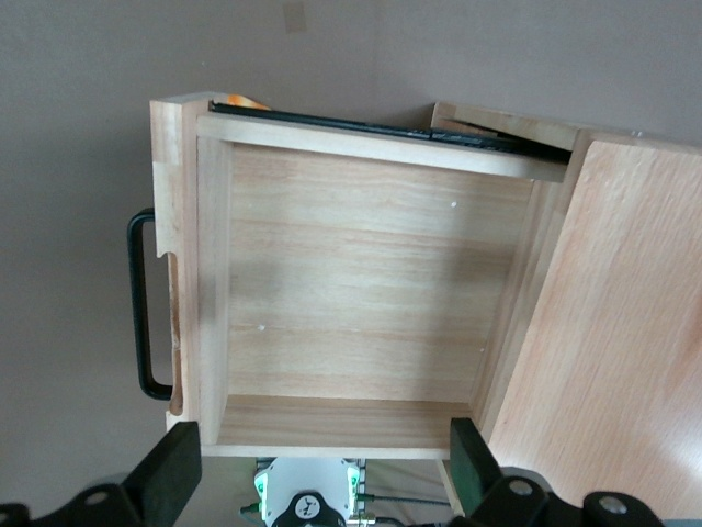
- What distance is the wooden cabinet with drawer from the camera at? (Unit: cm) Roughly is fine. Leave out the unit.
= 40
